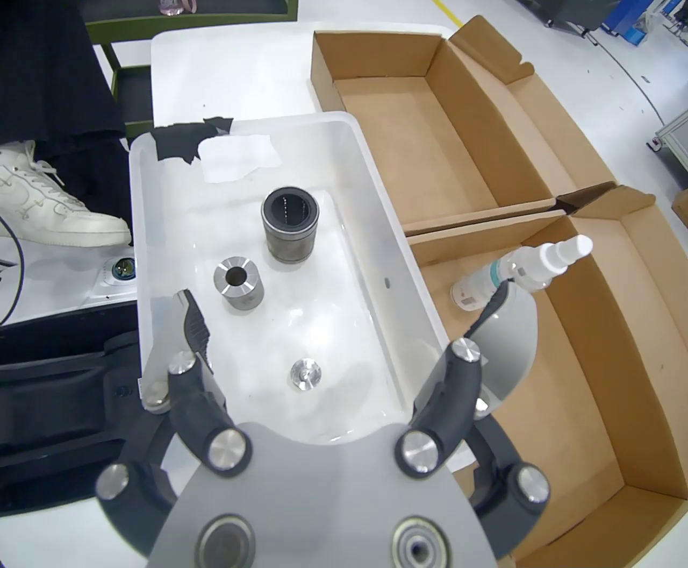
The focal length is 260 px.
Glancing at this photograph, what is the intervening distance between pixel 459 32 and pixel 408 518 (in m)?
0.557

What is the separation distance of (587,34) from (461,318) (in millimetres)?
4153

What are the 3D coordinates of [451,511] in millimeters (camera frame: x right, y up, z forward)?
(23, -48, 47)

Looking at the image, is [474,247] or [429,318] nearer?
[429,318]

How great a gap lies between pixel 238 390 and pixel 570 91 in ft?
8.950

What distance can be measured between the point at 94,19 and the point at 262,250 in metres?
1.000

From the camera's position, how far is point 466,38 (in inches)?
15.02

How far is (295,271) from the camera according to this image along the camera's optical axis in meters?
0.282

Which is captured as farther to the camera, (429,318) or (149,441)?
(429,318)

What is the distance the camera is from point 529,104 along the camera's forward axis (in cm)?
46.0

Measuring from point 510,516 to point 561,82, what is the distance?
9.124 feet

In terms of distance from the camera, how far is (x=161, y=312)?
176 mm

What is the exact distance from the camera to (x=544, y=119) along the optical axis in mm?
445

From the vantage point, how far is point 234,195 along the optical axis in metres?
0.294

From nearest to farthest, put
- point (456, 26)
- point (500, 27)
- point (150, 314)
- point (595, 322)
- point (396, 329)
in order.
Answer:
point (150, 314), point (396, 329), point (595, 322), point (456, 26), point (500, 27)

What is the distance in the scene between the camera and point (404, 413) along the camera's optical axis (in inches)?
9.68

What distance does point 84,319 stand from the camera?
0.449 meters

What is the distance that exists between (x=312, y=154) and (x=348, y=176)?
0.147 feet

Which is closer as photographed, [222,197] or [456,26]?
[222,197]

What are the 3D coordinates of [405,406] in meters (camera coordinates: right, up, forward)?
(0.068, -0.134, 0.247)

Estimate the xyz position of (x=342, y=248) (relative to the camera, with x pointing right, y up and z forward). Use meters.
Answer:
(0.006, 0.025, 0.299)

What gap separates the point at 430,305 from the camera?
0.604 feet

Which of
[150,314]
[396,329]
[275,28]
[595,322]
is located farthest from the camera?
[275,28]
